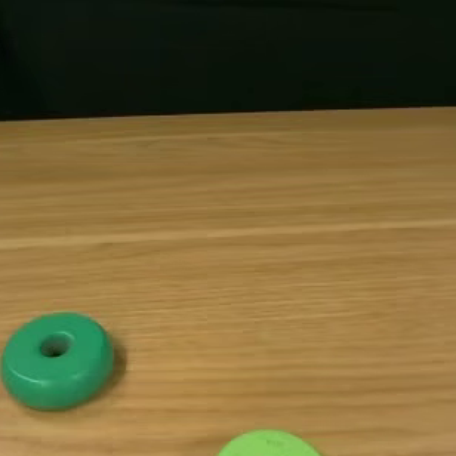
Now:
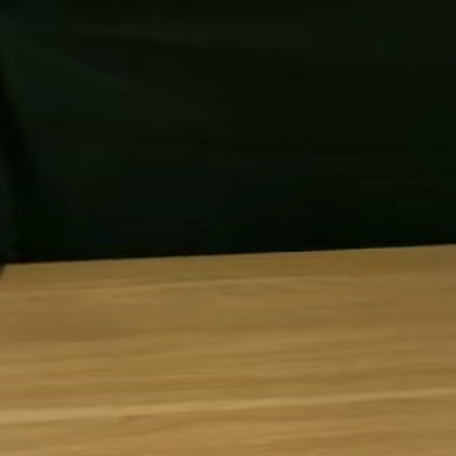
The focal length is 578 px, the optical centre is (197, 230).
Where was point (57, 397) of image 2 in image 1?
[20, 229]
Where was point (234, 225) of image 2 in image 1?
[220, 93]
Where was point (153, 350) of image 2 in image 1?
[129, 189]
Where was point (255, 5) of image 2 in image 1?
out of view
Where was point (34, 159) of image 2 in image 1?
[1, 13]
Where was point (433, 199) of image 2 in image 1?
[433, 63]
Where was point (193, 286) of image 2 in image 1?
[174, 138]
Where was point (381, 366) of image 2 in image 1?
[380, 201]
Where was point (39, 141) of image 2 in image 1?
out of view
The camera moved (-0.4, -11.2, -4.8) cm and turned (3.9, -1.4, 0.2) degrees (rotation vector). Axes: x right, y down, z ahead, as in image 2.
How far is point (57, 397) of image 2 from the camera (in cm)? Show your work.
Match in image 1: (20, 229)
Lens distortion: small
With the camera's turn undone = (20, 229) rotated by (-3.9, 1.4, -0.2) degrees = (35, 269)
Shift in y = 269 - 397 = -128 px
Pixels from centre = 269 - 230 = 39 px
Depth = (focal length * move down - pixels from centre * move ahead) / shift = (578 * (-11.2) - 39 * (-4.8)) / (-128) = (-6473.6 - (-187.2)) / (-128) = -6286.4 / (-128) = 49.1 cm
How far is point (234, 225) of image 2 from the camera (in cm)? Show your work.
Match in image 1: (220, 93)
Lens distortion: small
With the camera's turn undone = (220, 93) rotated by (-3.9, 1.4, -0.2) degrees = (233, 134)
Shift in y = 134 - 225 = -91 px
Pixels from centre = 134 - 230 = -96 px
Depth = (focal length * move down - pixels from centre * move ahead) / shift = (578 * (-11.2) - (-96) * (-4.8)) / (-91) = (-6473.6 - 460.8) / (-91) = -6934.4 / (-91) = 76.2 cm
